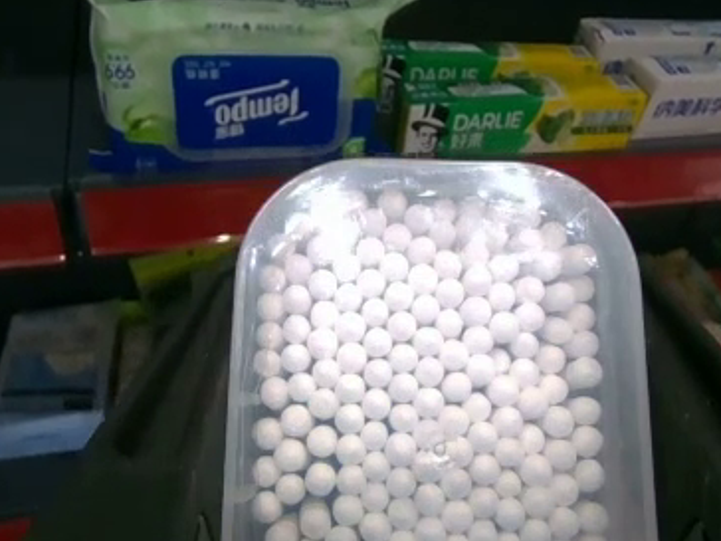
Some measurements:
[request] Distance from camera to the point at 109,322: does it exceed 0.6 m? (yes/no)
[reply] Yes
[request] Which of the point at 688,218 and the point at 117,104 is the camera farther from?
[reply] The point at 688,218
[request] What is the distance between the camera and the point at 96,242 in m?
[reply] 0.406 m
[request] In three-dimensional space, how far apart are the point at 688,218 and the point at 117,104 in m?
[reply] 0.931 m
